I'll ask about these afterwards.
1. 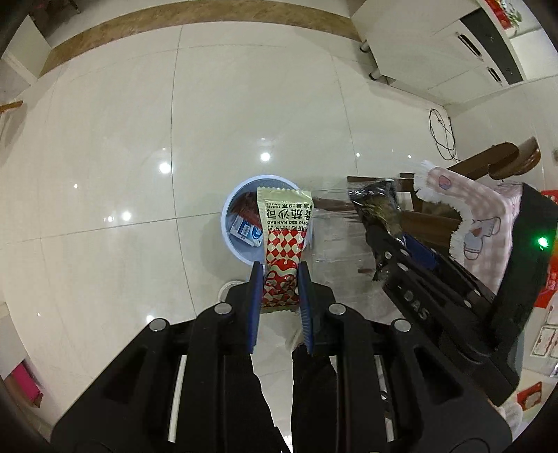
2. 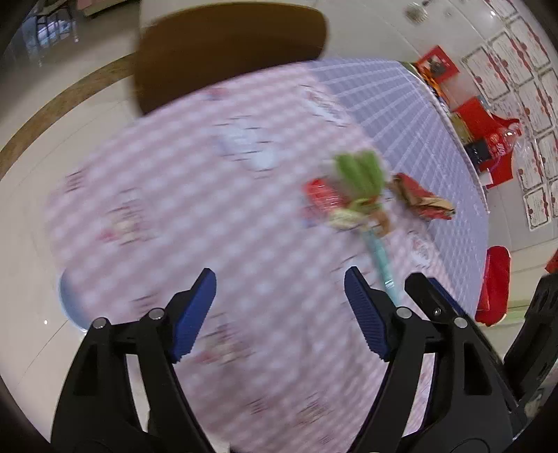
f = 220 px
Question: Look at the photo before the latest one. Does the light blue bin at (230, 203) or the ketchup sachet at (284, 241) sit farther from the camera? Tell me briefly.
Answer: The more distant is the light blue bin.

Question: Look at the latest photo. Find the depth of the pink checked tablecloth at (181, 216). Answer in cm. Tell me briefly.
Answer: The pink checked tablecloth at (181, 216) sits about 18.6 cm away.

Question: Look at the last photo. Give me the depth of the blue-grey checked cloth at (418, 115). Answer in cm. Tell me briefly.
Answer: About 49.3 cm from the camera.

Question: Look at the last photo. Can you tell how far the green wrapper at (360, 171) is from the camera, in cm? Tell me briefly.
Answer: Looks like 25.0 cm.

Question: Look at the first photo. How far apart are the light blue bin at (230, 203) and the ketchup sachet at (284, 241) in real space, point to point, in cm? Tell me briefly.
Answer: Straight line: 40.7 cm.

